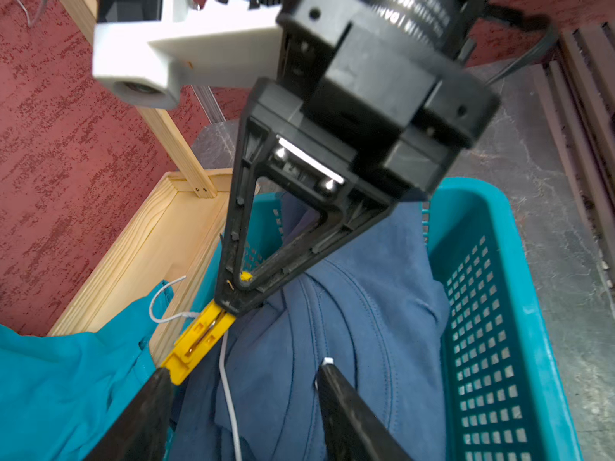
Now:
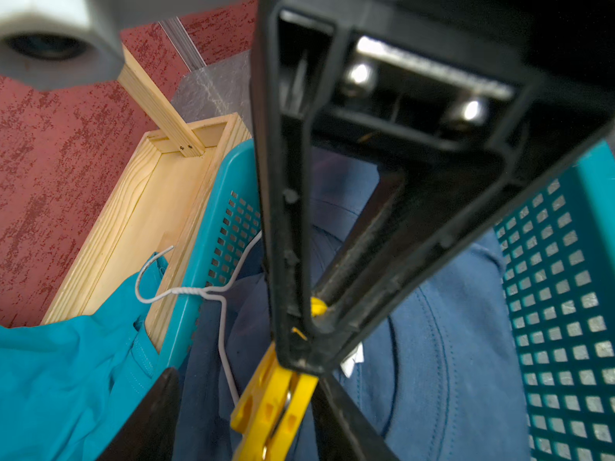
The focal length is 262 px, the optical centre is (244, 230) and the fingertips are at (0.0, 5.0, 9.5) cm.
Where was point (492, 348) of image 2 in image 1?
[425, 379]
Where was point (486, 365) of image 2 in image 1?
[419, 390]
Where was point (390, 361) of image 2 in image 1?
[352, 382]
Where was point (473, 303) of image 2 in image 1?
[415, 343]
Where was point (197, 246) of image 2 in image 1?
[206, 279]
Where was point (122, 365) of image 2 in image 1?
[123, 381]
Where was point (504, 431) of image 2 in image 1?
[427, 439]
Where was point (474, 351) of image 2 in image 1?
[413, 379]
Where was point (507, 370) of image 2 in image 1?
[434, 396]
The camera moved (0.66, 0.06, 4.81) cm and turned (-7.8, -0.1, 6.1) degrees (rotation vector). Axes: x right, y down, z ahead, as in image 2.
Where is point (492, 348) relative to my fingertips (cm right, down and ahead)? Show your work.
Match in image 1: (425, 379)
Lens distortion: small
Without the rotation = (425, 379) rotated by (7.8, 0.1, -6.1) degrees = (427, 317)
Disparity in x = 427 - 492 = -65 px
Pixels from centre = 427 - 244 = 183 px
Depth = (focal length * move right - pixels from centre * move ahead) / disparity = (262 * 0.66 - 183 * 4.81) / (-65) = (172.92 - 880.23) / (-65) = -707.31 / (-65) = 10.9 cm
Right of the camera ~ 10.3 cm
Down from the camera ~ 4.6 cm
Offset = (right, down, depth) - fingertips = (10.3, 4.6, 10.9) - (0.0, 5.0, 9.5) = (10.3, -0.4, 1.4) cm
If I closed now, would that point be between the fingertips? no
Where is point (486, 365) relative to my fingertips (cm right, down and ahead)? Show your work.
Match in image 1: (419, 390)
Lens distortion: small
Without the rotation = (419, 390) rotated by (7.8, 0.1, -6.1) degrees = (422, 327)
Disparity in x = 422 - 486 = -64 px
Pixels from centre = 422 - 244 = 178 px
Depth = (focal length * move right - pixels from centre * move ahead) / disparity = (262 * 0.66 - 178 * 4.81) / (-64) = (172.92 - 856.18) / (-64) = -683.26 / (-64) = 10.7 cm
Right of the camera ~ 9.9 cm
Down from the camera ~ 5.2 cm
Offset = (right, down, depth) - fingertips = (9.9, 5.2, 10.7) - (0.0, 5.0, 9.5) = (9.9, 0.2, 1.2) cm
If I closed now, would that point be between the fingertips? no
